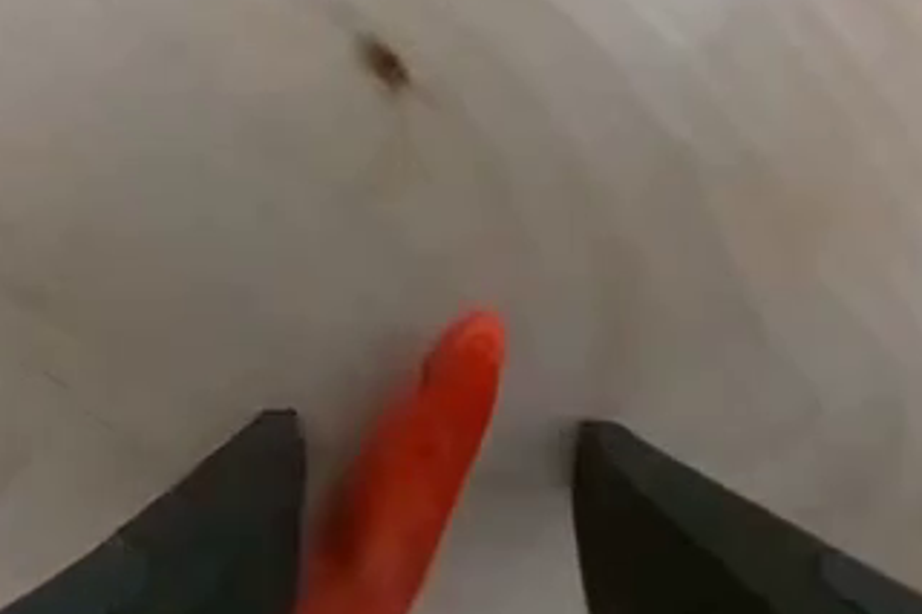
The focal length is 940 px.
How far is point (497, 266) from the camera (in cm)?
9.9
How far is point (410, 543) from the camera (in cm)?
10.4
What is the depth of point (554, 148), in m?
0.094
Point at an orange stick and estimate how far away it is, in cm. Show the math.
Position in the image: (401, 485)
Endpoints: (340, 485), (443, 529)
Size in the image = √((443 - 340)² + (529 - 485)²) = 112 px
Actual size ≈ 1.3 cm
Depth = focal length × actual size / size in the image = 940 × 1.3 / 112 = 10.9 cm
